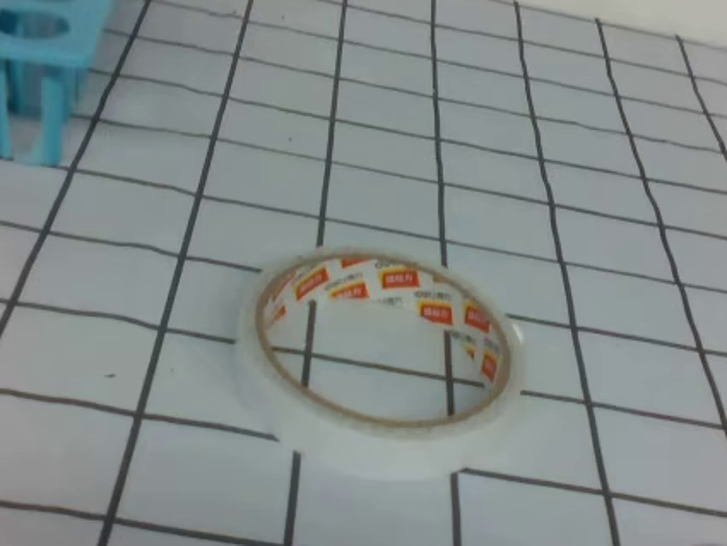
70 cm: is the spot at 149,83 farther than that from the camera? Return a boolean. false
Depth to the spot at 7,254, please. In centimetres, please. I'd say 31.0 cm.
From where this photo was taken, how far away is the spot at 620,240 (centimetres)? Somewhere near 39.8 cm.
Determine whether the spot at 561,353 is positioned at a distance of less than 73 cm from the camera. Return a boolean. true
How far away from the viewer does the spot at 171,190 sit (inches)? It's roughly 14.0 in from the lens.
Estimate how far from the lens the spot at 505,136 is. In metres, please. The spot at 505,136 sits about 0.439 m away.
